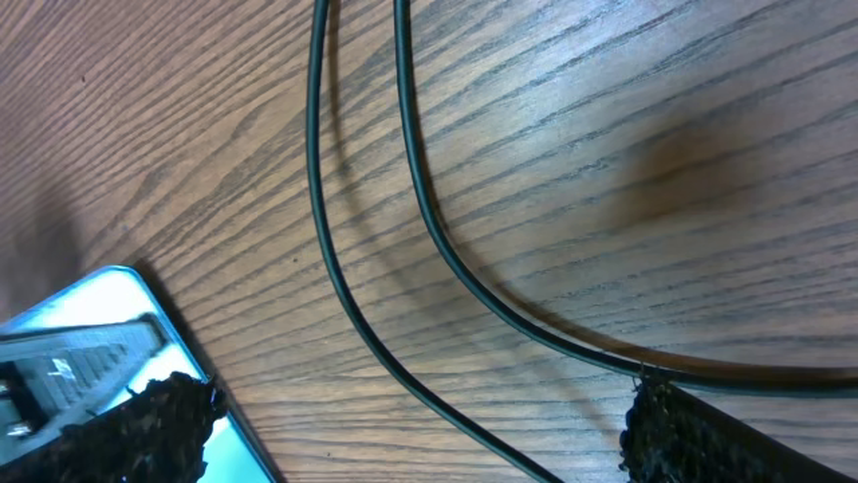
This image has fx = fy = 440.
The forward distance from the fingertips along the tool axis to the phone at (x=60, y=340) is 9.5 centimetres.
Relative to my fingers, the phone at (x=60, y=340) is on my left.
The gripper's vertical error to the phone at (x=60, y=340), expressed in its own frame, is 5.8 centimetres down.
